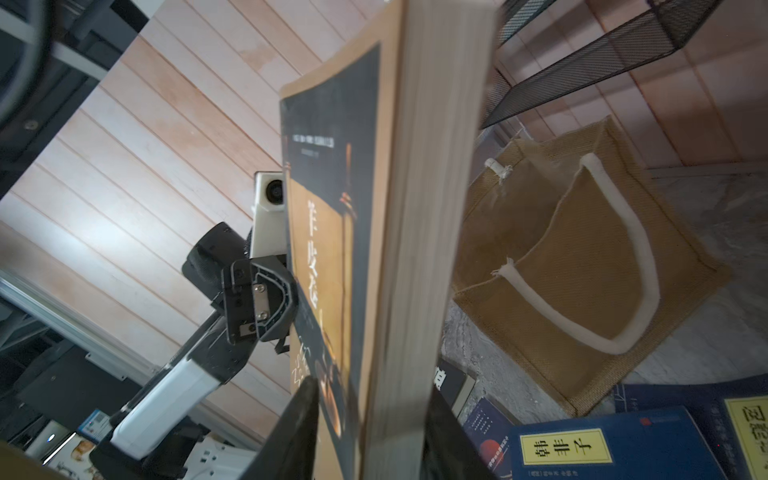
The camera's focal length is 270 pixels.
### How far must the end effector move forward until its tips are level with the navy book near column 652, row 444? Reply in plain English.
Around 94 millimeters to go.

### Which way should you move, and how far in each direction, so you point directly at the navy book near column 652, row 444? Reply in plain English.
Go 280 millimeters to the right and 204 millimeters down.

### Along the approach vector, what's the offset from the TCP to the canvas bag near column 561, row 225? Reply in plain English.
Something like 201 millimeters.

### Looking at the image, how far left or right of the fingertips is the canvas bag near column 561, row 225? Reply in plain English.
203 millimeters to the right, more or less.

